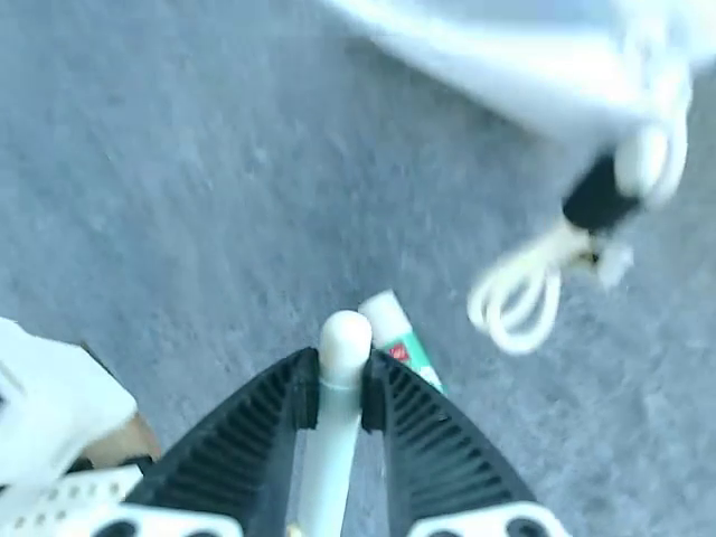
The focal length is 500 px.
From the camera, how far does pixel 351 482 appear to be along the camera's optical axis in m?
0.237

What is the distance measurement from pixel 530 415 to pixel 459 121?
0.532ft

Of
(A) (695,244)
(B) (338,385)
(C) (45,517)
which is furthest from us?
(A) (695,244)

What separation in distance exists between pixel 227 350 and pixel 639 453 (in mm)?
204

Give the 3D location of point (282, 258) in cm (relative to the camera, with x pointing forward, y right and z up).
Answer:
(26.5, -4.7, 0.5)

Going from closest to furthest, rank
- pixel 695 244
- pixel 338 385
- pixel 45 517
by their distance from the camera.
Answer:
pixel 338 385
pixel 45 517
pixel 695 244

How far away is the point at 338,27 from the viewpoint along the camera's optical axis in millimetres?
302

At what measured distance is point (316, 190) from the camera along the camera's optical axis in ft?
0.902

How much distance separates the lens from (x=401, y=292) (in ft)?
0.852

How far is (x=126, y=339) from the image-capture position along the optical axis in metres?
0.254

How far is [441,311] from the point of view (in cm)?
25.7

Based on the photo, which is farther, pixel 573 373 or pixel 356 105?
pixel 356 105

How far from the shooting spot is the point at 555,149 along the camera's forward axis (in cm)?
28.2

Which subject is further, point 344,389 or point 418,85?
point 418,85

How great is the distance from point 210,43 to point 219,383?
0.198 m

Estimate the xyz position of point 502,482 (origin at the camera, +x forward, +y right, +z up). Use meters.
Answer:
(0.085, 0.022, -0.036)

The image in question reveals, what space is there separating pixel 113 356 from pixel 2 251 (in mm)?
87

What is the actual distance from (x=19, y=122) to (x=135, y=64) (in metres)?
0.073

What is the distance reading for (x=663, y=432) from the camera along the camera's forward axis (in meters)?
0.242

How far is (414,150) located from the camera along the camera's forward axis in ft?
0.922

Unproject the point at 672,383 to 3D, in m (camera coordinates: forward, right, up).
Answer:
(0.248, 0.148, -0.056)

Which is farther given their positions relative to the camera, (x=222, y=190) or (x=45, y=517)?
(x=222, y=190)
